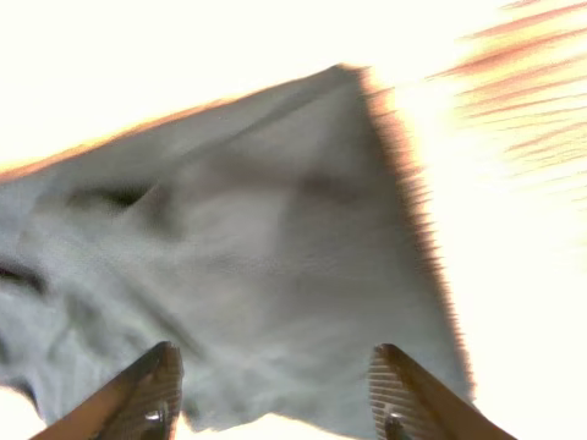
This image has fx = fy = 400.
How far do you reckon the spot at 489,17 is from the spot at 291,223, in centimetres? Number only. 10.1
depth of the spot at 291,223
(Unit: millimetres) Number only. 173
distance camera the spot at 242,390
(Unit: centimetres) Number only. 23.4
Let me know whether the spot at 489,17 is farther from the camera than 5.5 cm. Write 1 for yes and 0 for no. 1
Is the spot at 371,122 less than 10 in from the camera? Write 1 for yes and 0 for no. 1
